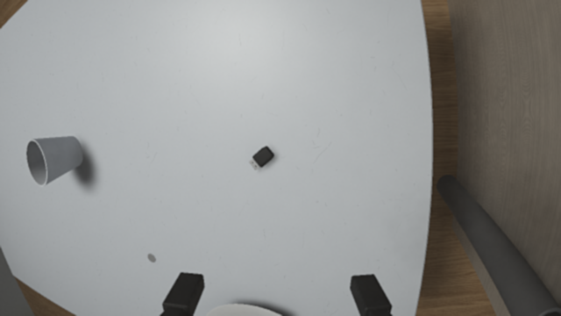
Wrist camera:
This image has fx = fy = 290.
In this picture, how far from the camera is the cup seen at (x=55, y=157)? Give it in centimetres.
39.4

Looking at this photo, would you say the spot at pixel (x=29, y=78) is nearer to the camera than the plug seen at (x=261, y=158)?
nope

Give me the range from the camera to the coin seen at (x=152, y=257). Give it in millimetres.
471

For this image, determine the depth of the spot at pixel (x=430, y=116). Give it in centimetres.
30.0

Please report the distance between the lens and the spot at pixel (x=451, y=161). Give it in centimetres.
98.6

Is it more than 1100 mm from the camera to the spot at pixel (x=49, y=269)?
nope

